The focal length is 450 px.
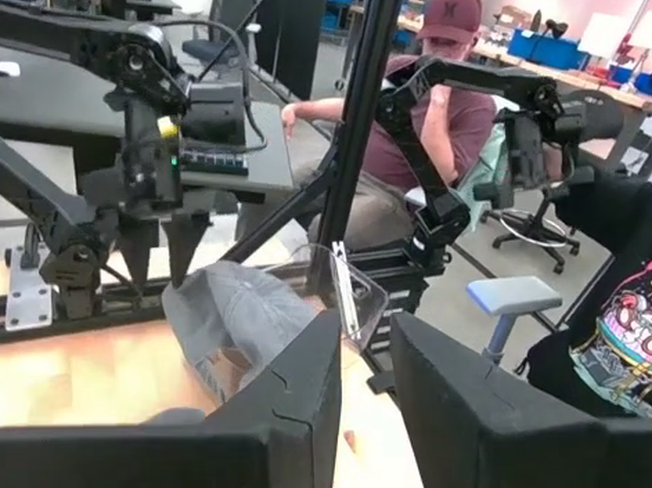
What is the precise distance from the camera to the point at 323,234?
0.70 metres

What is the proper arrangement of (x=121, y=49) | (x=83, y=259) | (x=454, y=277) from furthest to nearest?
1. (x=454, y=277)
2. (x=83, y=259)
3. (x=121, y=49)

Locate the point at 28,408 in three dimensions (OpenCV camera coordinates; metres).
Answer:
(-0.323, 0.179, 0.476)

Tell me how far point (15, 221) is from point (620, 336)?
2373 millimetres

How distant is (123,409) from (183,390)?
0.225 ft

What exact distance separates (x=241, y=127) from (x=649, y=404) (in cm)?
78.4

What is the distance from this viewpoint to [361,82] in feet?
1.93

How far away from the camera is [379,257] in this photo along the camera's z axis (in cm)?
85.7

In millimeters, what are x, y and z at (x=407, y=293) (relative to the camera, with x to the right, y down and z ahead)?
(155, 95, 856)

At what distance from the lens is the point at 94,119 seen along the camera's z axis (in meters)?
0.82

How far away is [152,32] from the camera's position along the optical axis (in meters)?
0.45

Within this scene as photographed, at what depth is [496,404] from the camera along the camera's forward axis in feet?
0.20

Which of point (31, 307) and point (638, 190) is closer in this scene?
point (31, 307)

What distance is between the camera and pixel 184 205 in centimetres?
46.0

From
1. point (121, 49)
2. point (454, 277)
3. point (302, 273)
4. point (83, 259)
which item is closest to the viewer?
point (121, 49)

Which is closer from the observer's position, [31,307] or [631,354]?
[31,307]

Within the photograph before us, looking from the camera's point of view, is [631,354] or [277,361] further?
[631,354]

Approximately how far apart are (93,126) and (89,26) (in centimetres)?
42.8

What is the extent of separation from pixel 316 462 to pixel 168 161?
42.9cm

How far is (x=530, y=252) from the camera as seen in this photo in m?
2.98

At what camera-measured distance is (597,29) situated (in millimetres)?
3153

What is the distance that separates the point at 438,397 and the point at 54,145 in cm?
92.2

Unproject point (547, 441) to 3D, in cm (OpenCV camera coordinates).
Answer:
(2.2, 2.0, 4.5)
